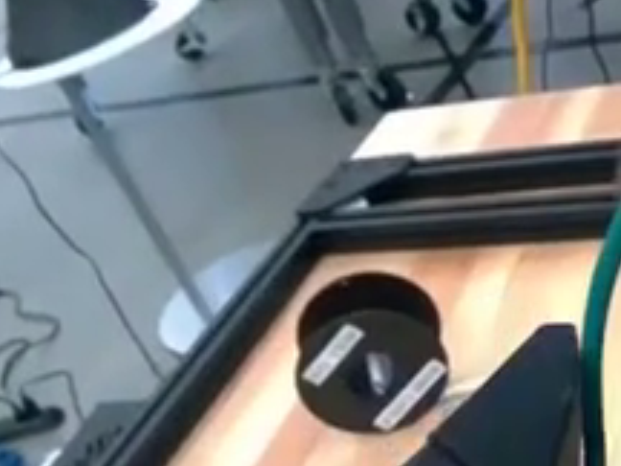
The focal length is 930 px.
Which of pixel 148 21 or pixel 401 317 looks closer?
pixel 401 317

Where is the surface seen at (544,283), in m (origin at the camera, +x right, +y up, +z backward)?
(0.122, -0.027, -0.479)

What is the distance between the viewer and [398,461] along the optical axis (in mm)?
422

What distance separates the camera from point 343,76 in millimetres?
2658

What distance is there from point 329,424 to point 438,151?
0.269 metres

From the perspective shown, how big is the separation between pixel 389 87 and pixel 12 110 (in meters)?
1.854

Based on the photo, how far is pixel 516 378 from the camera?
3.29 inches

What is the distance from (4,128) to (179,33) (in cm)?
72.7

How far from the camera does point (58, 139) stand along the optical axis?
345.6 cm

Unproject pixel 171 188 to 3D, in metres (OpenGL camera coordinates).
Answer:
(-0.366, 0.126, -2.747)

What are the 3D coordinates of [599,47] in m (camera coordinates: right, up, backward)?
(0.733, 0.477, -2.289)

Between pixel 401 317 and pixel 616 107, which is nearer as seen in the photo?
pixel 401 317

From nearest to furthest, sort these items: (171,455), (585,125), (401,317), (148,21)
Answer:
(401,317) < (171,455) < (585,125) < (148,21)

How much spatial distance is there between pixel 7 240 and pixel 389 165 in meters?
2.415

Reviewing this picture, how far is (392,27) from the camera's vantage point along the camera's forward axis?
113.72 inches

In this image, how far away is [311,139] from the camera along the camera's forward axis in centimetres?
264.1

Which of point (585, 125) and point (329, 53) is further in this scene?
point (329, 53)

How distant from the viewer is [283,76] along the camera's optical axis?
124.71 inches

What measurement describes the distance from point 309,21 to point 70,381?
1.076 meters

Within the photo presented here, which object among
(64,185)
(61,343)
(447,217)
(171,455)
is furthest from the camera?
(64,185)

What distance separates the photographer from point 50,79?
5.628 feet

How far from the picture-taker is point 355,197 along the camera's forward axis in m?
0.600

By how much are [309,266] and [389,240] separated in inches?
2.12
